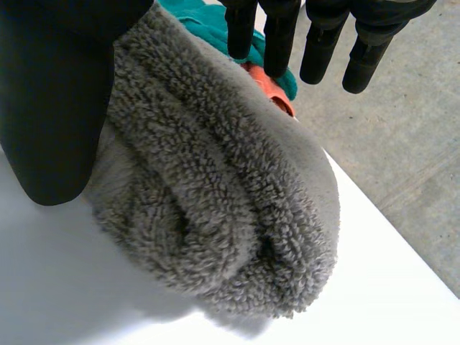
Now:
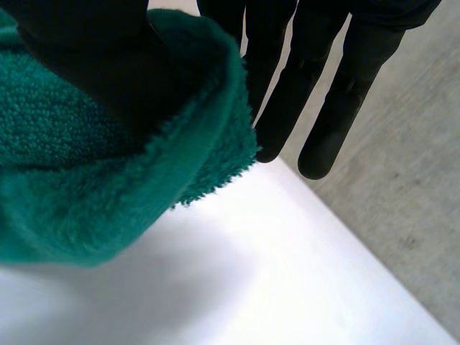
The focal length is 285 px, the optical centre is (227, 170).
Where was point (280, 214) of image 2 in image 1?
[367, 230]
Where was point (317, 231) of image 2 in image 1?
[399, 253]
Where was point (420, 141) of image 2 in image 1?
out of view
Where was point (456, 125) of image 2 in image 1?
out of view
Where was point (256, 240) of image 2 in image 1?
[361, 255]
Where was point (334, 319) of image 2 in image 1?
out of view
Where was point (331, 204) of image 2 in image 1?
[399, 226]
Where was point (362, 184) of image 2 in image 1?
[439, 208]
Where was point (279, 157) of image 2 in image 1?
[342, 171]
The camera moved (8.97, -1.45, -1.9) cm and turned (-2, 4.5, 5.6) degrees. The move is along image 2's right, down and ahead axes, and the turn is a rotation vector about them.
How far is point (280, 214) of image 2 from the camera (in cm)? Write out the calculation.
In image 1: (367, 230)
Lens distortion: small
With the camera's turn undone = (367, 230) rotated by (2, -4.5, -5.6) degrees = (344, 206)
Shift in x = 344 − 280 = 64 px
Pixels from centre = 344 − 227 = 117 px
Depth = (focal length × move right − pixels from centre × move ahead) ÷ shift = (285 × 8.97 − 117 × (-1.9)) ÷ 64 = (2556.45 − (-222.3)) ÷ 64 = 2778.75 ÷ 64 = 43.4 cm
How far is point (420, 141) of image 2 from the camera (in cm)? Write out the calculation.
In image 1: out of view, so can't triangulate
Depth by eye ≈ 56.1 cm
